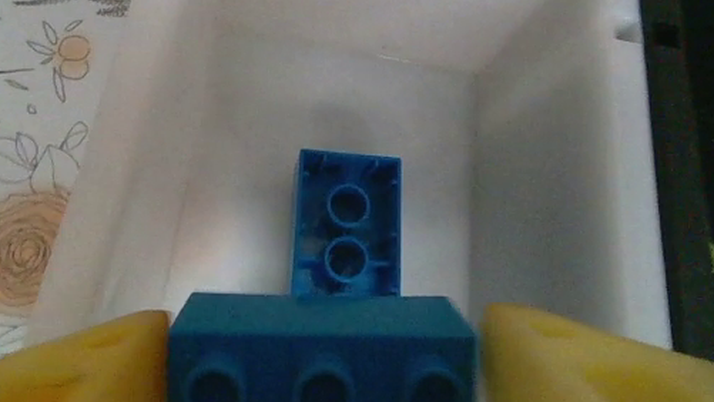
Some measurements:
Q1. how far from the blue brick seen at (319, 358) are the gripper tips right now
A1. 14 millimetres

